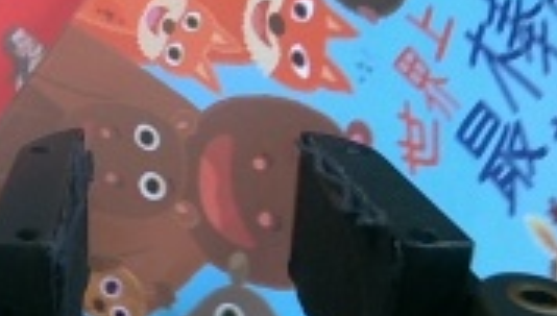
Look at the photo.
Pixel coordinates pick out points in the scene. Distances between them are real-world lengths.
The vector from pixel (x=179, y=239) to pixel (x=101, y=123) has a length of 1.0 inches.
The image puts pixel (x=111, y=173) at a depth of 4.8 inches.
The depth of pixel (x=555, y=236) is 8.0 inches.
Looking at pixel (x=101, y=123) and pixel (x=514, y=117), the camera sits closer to pixel (x=101, y=123).
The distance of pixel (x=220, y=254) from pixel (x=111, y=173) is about 1.1 inches.
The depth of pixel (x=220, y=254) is 5.2 inches.
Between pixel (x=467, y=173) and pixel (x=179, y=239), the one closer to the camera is pixel (x=179, y=239).
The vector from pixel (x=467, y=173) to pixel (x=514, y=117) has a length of 1.1 inches.
